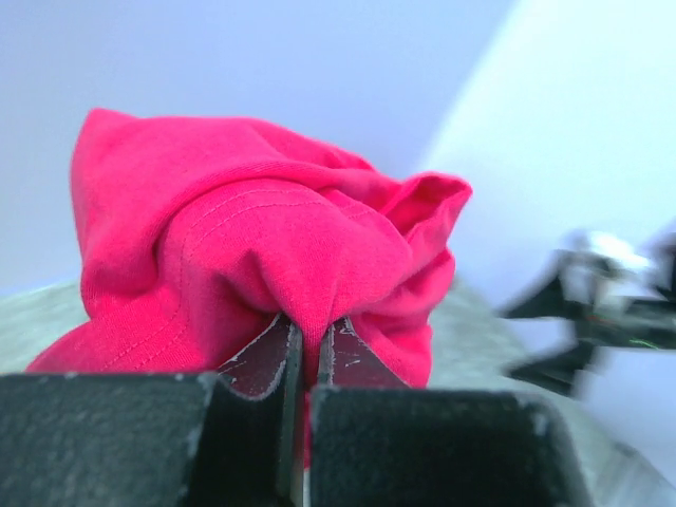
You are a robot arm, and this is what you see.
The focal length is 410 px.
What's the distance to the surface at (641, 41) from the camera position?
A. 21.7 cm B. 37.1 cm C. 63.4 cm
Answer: C.
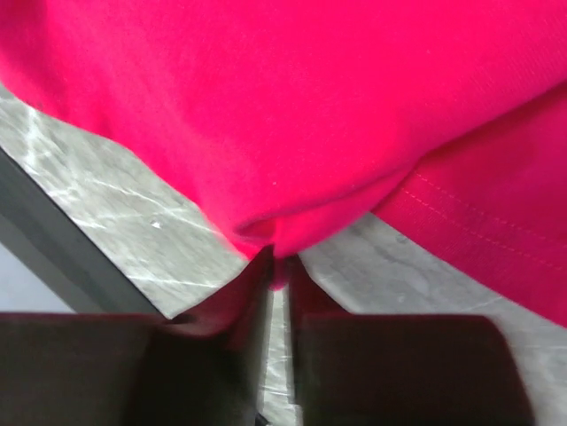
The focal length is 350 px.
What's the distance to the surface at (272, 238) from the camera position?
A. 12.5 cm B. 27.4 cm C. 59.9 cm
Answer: A.
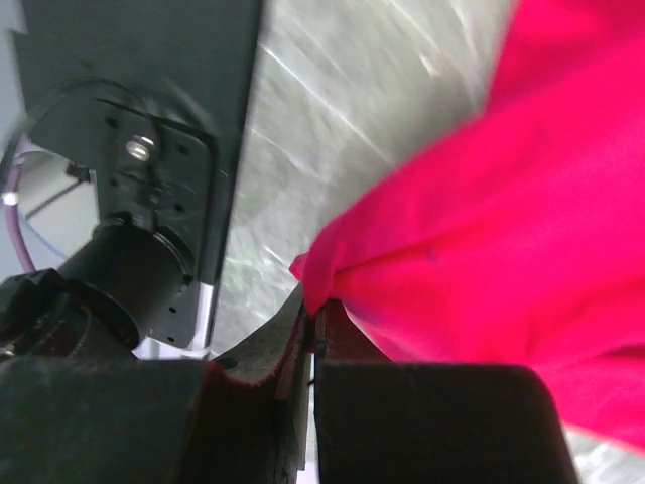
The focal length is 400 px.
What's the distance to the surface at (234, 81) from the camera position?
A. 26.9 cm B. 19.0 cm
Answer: B.
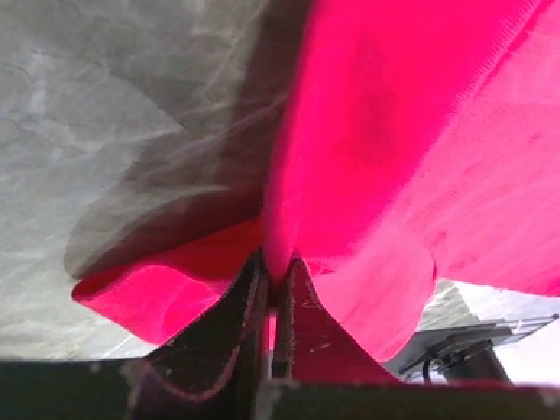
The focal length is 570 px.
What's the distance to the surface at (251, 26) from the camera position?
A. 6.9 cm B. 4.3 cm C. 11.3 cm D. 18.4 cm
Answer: C.
